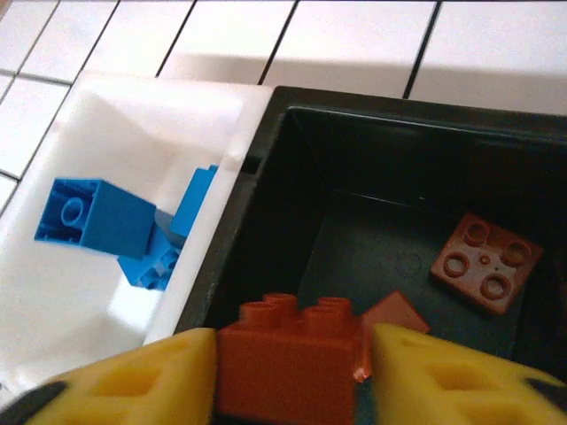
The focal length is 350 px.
Which direction, left or right as seen by the camera, moves the orange-brown brick located at (288, 350) horizontally farther from the blue bricks?
Answer:
right
Starting at the orange-brown brick located at (288, 350) in the picture, which horizontal direction leads away from the blue bricks, right or left?
Answer:
right
If this image were projected onto a see-through screen, is the black tray located at (399, 155) on the left or right for viewers behind the screen?
Answer:
left
If you convert top-origin pixel y to y-up coordinates using y' = height - y, which has the smaller y', the orange-brown brick located at (288, 350) or the blue bricks?
Answer:
the orange-brown brick
